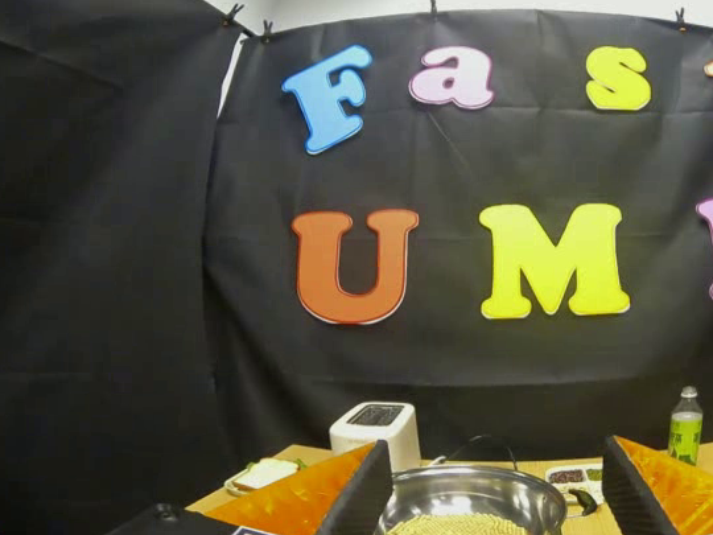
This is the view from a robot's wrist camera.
What's the depth to the spot at pixel (564, 118) in centimetres?
90.5 centimeters
What's the depth to the spot at pixel (300, 311) in centimetres?
103.2 centimeters
What's the depth to the spot at pixel (530, 256) in centimetres?
90.1 centimeters
What's the depth to the silver steel pot located at (469, 519) in centimetres?
47.2 centimeters
What's the depth to the spot at pixel (707, 182) in centimetres?
72.4 centimeters
What's the depth to the spot at pixel (454, 77) in centimetres?
101.8 centimeters
The spot at pixel (300, 97) is how far from the camera in centimetres?
116.8 centimeters
Tell me how far into the scene the spot at pixel (159, 377) sits, measured from the camera. I need it in centimetres.
91.5 centimeters
